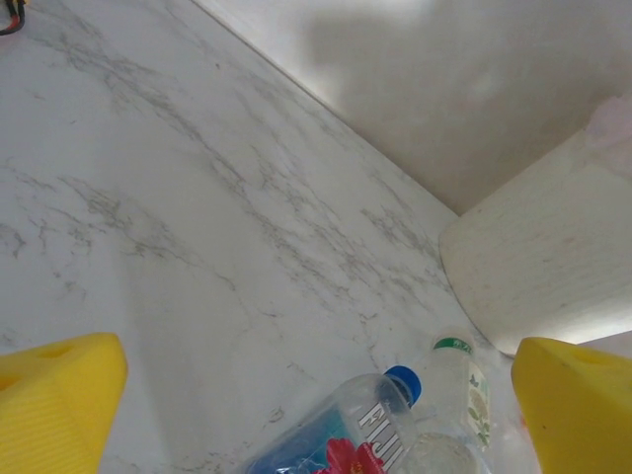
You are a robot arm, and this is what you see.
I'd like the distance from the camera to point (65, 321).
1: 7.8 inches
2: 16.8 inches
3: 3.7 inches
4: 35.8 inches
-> 1
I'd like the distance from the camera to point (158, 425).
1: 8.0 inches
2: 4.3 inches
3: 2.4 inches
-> 1
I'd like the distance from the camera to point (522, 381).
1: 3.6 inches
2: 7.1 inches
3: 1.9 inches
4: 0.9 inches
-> 1
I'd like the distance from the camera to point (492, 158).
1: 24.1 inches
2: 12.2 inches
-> 1
